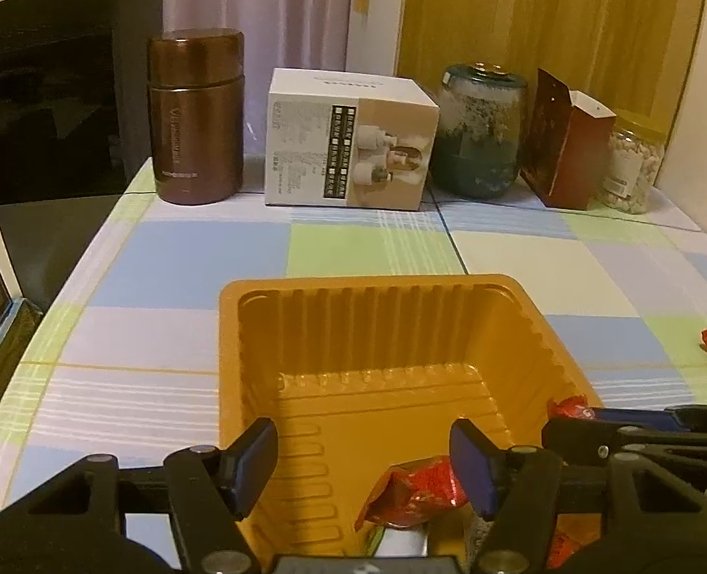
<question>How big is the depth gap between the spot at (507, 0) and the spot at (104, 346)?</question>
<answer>Just about 8.2 inches.</answer>
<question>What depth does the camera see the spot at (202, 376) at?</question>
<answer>About 12.6 inches.</answer>
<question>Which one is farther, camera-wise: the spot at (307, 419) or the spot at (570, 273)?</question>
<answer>That would be the spot at (570, 273).</answer>
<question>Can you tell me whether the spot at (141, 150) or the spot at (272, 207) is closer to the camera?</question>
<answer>The spot at (272, 207), by the look of it.</answer>
